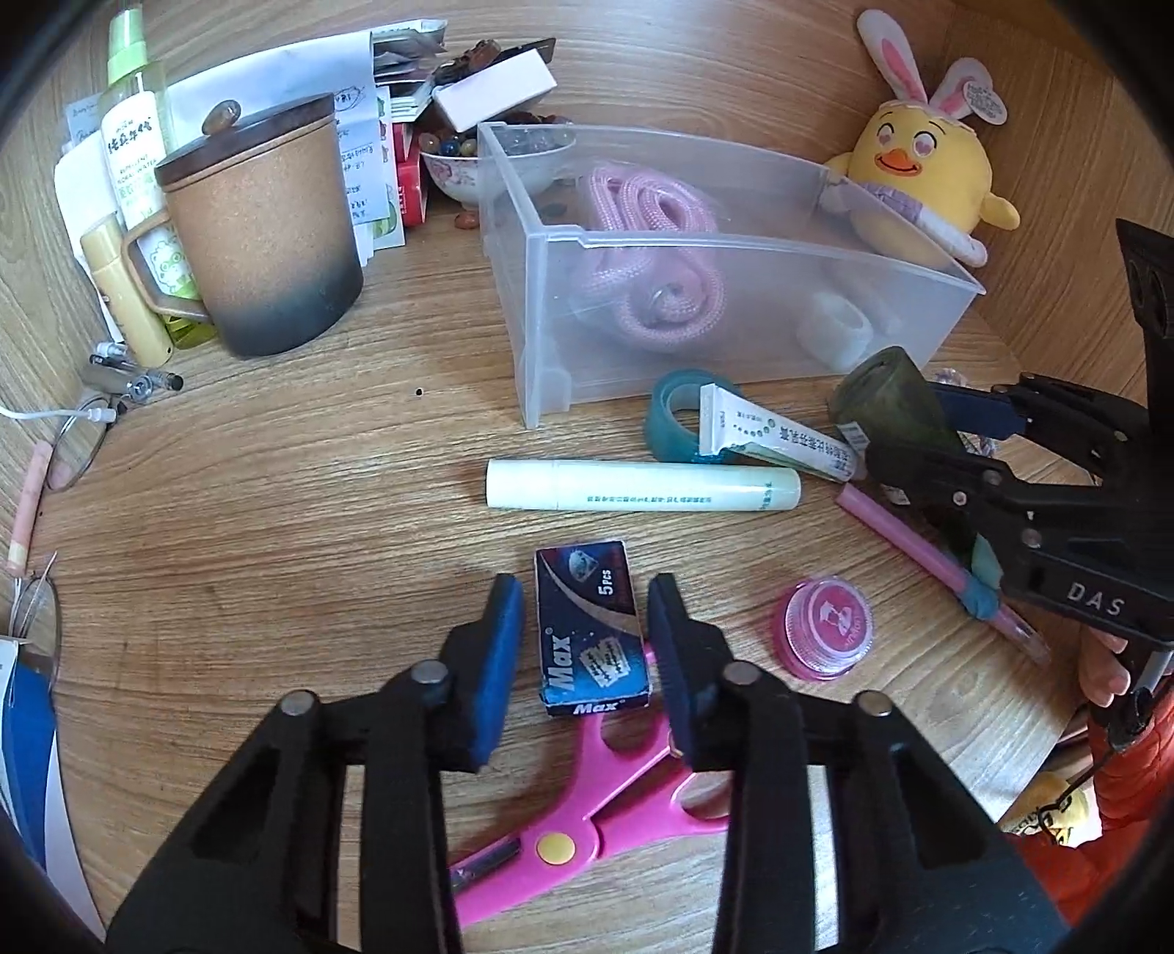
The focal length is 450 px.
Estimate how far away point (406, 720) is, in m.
0.062
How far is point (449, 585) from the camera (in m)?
0.129
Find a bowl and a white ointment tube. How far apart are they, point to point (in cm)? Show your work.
Bowl: pixel (454, 173), depth ≈ 22.7 cm
White ointment tube: pixel (515, 485), depth ≈ 13.7 cm
Offset in the image plane ≈ 20.0 cm
Depth offset = 22.7 - 13.7 = 9.0 cm
Total distance = √(offset in the image plane² + depth offset²) = √(20.0² + 9.0²) = 21.9 cm
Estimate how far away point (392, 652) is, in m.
0.115
